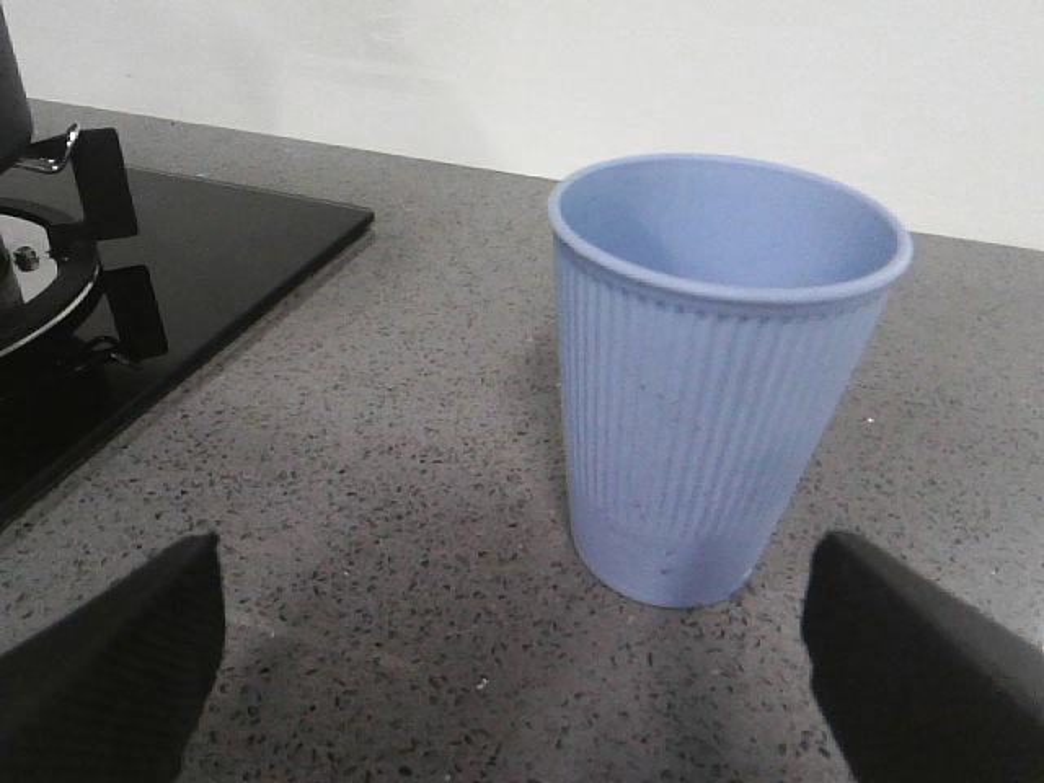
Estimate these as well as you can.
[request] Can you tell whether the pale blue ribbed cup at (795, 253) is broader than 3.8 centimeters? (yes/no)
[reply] Yes.
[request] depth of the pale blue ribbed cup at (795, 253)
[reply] Along the camera's viewing axis, the pale blue ribbed cup at (795, 253) is 0.21 meters out.
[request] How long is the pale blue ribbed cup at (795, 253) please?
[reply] The longest side of the pale blue ribbed cup at (795, 253) is approximately 0.11 meters.
